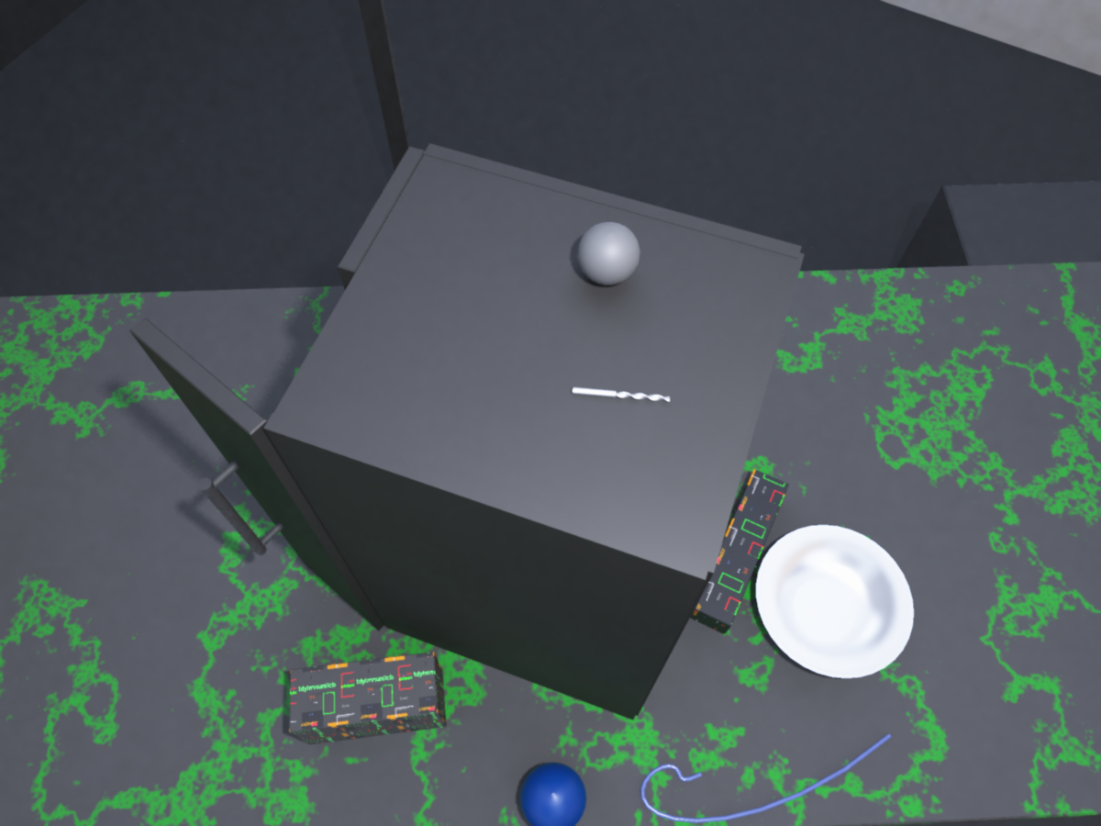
**Question:** What is the Euclidean distance between the ball at x=553, y=796 and point x=1039, y=281 in centimetres?
**Answer:** 96.1

**Question:** Point x=1024, y=662 — depth in centimetres?
**Answer:** 98.7

**Question:** In this photo, does the ball at x=553, y=796 lie less than 40 cm from the point the shot was taken from? Reply YES or NO.
**Answer:** NO.

